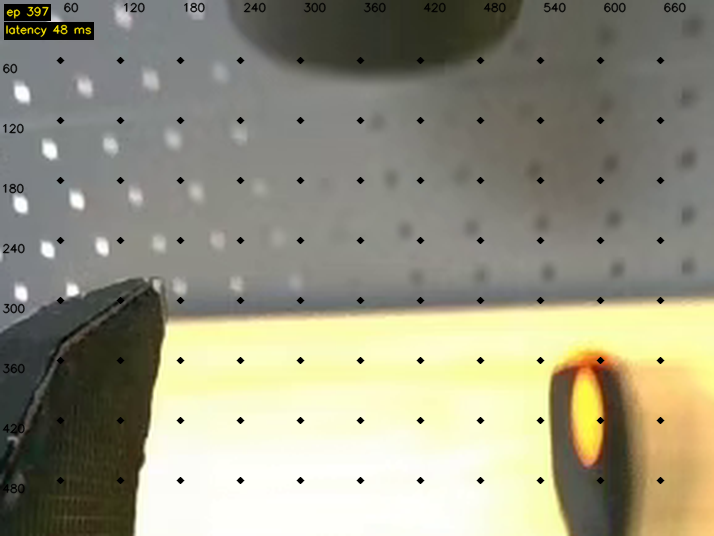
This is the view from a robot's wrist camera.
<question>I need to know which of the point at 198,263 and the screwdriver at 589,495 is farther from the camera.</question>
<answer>It's the point at 198,263.</answer>
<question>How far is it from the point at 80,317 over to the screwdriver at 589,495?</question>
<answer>Best guess: 9.1 inches.</answer>
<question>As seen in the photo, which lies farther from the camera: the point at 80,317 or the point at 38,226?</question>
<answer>The farther one is the point at 38,226.</answer>
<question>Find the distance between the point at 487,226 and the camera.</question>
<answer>Roughly 14.5 inches.</answer>
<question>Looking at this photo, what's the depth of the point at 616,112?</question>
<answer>The camera is 12.6 inches from the point at 616,112.</answer>
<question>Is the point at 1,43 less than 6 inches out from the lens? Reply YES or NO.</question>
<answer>NO.</answer>
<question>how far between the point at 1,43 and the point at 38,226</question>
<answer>roughly 3.6 inches</answer>
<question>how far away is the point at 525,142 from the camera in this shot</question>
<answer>Approximately 13.3 inches.</answer>
